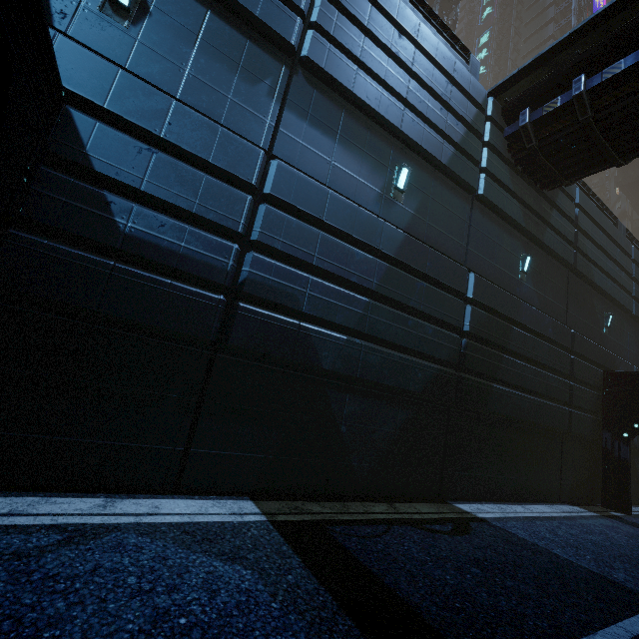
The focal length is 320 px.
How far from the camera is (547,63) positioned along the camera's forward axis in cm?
904

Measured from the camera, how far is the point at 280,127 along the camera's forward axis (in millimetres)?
6242

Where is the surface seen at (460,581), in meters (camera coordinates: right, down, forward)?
(1.77, 3.28, 4.00)

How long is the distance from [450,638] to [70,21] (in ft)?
28.9

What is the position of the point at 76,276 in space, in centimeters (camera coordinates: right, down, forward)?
(-321, -57, 421)

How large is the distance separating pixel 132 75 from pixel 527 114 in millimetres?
10323

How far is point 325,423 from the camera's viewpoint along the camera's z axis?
6203mm

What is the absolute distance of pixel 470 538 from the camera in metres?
5.56

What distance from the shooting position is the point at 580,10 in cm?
4094

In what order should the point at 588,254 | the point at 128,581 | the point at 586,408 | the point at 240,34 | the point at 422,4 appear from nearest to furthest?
the point at 128,581
the point at 240,34
the point at 422,4
the point at 586,408
the point at 588,254

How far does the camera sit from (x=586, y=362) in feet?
39.3

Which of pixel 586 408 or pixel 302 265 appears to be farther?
pixel 586 408

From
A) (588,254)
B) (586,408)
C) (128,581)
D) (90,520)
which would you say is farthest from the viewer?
(588,254)

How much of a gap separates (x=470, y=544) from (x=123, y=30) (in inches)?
390

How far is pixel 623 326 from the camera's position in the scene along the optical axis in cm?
1464

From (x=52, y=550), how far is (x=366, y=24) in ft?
35.0

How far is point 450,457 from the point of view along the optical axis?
795 cm

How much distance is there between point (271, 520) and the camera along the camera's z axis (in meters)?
4.60

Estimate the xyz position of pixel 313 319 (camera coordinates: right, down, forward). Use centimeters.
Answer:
(-12, -1, 608)

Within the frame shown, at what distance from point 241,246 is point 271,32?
4.20 m

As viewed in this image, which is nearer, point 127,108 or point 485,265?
point 127,108

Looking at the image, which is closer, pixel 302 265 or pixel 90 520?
pixel 90 520

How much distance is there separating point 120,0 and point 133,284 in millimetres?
4415
